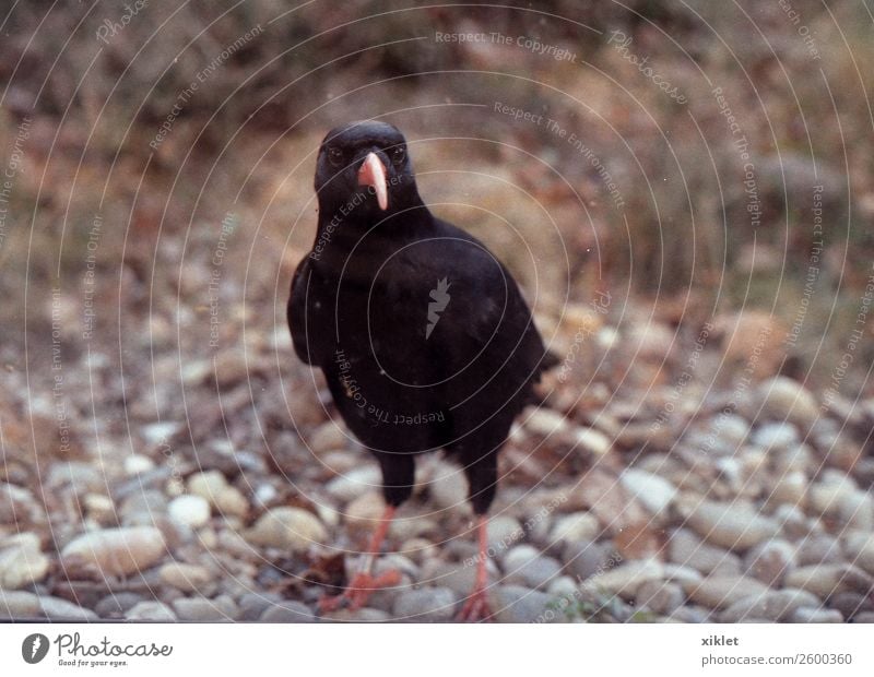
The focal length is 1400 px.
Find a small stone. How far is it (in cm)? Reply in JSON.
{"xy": [115, 550], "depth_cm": 92.4}
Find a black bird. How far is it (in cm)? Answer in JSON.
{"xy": [410, 331], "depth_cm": 89.2}
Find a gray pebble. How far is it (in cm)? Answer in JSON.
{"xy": [205, 608], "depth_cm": 92.5}
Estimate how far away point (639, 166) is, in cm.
93.8
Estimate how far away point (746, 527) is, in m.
0.954
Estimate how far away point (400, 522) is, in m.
0.950
